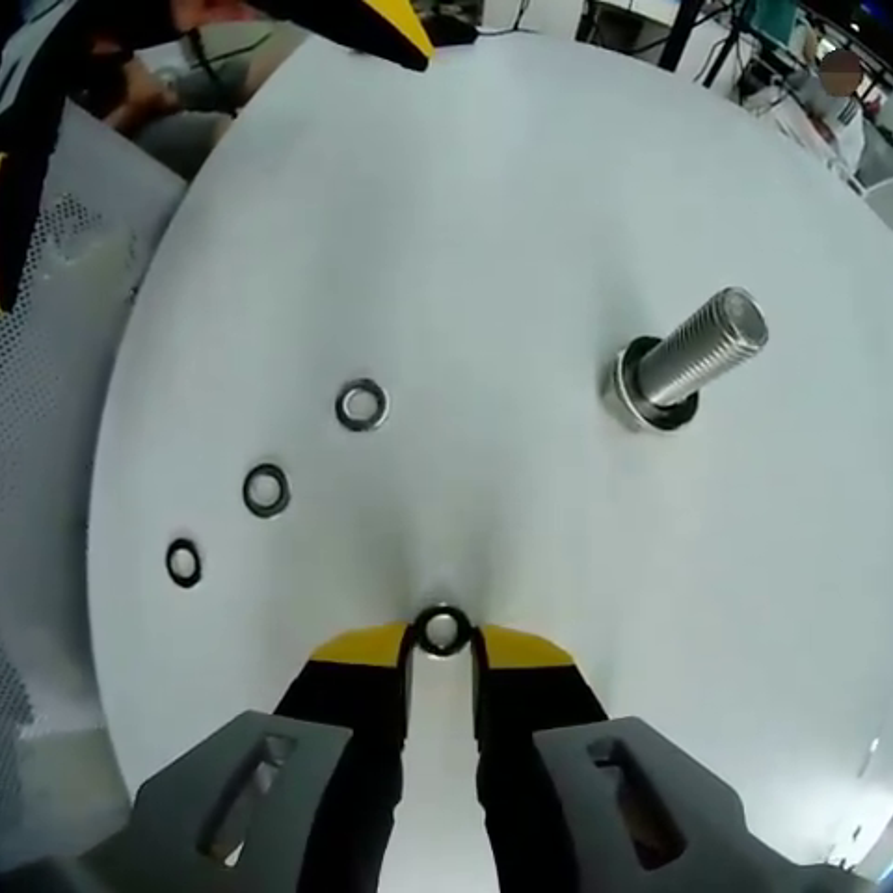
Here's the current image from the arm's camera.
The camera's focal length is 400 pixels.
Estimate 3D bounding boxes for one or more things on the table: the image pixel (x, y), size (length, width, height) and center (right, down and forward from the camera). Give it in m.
1. silver metal bolt: [659, 382], [0.032, 0.026, 0.065], [0.071, -0.022, 0.106] m

